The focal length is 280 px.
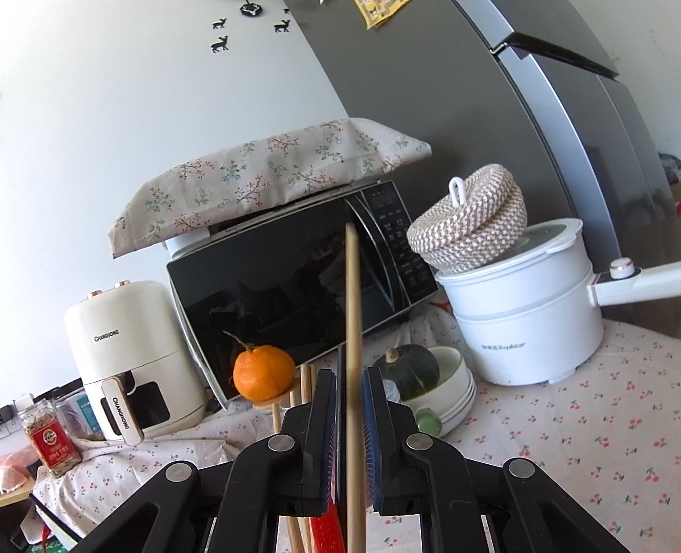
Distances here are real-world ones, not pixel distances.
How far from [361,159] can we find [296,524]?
1.894ft

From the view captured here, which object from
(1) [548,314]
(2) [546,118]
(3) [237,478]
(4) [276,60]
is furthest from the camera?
(4) [276,60]

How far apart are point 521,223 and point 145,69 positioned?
1159 mm

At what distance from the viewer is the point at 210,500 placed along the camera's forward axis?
61 millimetres

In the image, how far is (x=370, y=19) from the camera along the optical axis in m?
0.668

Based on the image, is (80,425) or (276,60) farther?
(276,60)

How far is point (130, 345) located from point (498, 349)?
58.6 cm

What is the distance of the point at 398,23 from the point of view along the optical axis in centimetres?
61.9

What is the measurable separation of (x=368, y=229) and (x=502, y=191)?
28.9cm

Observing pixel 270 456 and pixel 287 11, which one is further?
pixel 287 11

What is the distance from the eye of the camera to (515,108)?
1.631 ft

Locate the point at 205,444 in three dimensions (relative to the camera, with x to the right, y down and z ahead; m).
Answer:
(-0.226, 0.278, 0.467)

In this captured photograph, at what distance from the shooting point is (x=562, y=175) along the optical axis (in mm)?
473

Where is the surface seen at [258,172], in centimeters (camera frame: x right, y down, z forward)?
(-13.7, -17.5, 52.6)

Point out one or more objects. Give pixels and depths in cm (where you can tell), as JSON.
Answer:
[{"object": "woven basket", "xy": [472, 225], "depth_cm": 35.0}, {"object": "fridge", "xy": [501, 100], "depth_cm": 51.4}, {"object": "white pot", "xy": [523, 319], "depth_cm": 35.0}, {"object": "wooden chopstick", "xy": [354, 310]}]

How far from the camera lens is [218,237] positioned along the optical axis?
0.515 metres

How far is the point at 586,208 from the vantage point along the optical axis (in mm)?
453

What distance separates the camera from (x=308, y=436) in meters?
0.081
